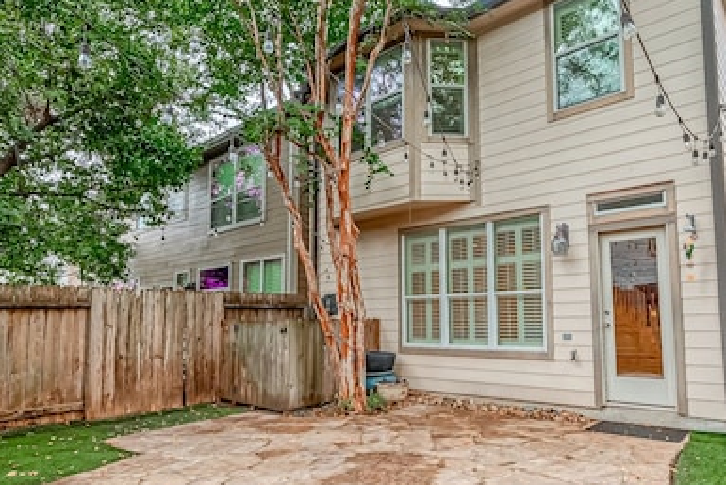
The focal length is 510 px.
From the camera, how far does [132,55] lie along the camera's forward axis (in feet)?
26.3

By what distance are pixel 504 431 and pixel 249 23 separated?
585 centimetres

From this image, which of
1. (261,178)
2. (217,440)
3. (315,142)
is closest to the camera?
(217,440)

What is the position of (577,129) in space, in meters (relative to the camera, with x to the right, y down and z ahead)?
(2.62, -1.35, 5.99)

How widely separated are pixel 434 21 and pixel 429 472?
577 cm

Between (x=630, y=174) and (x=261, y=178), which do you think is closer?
(x=630, y=174)

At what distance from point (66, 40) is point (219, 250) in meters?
5.15

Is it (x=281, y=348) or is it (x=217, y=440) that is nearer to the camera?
(x=217, y=440)

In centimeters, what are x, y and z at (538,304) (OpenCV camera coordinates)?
(223, 80, 614)

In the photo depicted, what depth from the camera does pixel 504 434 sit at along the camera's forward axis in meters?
4.82

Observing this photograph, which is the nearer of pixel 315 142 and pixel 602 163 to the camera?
pixel 602 163

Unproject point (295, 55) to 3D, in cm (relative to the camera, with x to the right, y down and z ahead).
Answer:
(-96, -276, 793)

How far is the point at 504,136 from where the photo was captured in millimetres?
6733

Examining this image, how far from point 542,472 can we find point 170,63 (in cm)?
851

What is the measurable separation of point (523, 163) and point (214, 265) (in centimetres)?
795

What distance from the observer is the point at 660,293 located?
517 centimetres

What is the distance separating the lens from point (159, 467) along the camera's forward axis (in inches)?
163

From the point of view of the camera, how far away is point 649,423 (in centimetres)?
502

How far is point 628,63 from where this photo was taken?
564cm

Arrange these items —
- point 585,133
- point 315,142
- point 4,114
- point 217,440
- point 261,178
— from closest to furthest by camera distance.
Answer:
point 217,440
point 585,133
point 315,142
point 4,114
point 261,178

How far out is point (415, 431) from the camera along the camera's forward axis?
5114 mm

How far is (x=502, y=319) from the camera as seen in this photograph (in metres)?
6.51

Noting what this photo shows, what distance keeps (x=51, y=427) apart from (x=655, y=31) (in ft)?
26.7
